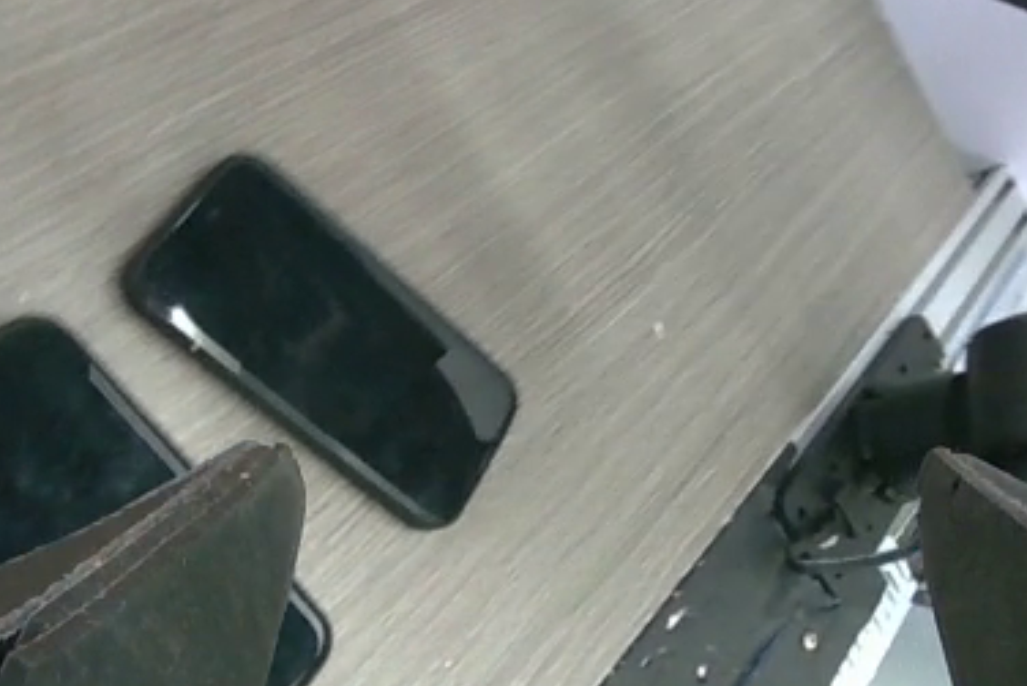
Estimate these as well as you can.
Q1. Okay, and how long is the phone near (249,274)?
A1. ~14.9 centimeters

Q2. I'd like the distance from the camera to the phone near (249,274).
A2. ~37.8 centimeters

